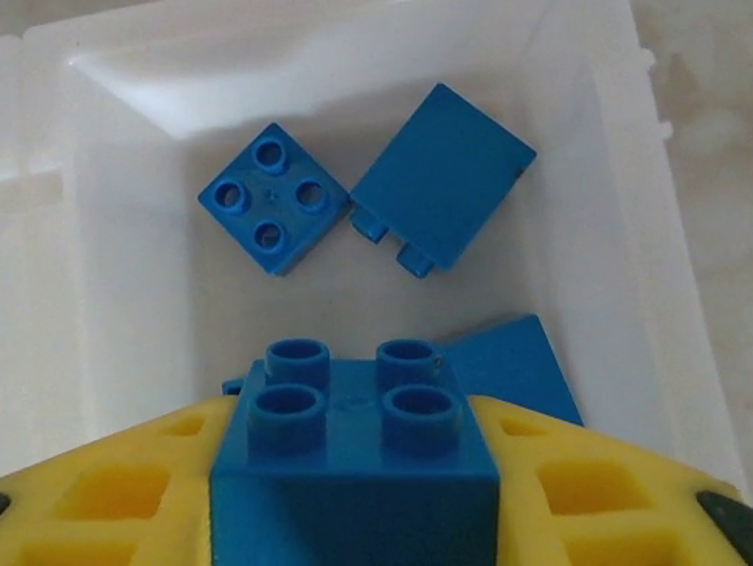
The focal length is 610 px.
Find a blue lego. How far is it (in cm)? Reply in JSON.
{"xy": [451, 165], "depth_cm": 15.7}
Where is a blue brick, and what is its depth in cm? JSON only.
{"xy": [357, 465], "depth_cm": 6.6}
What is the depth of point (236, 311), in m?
0.187
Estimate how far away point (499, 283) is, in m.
0.183
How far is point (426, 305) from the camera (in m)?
0.182
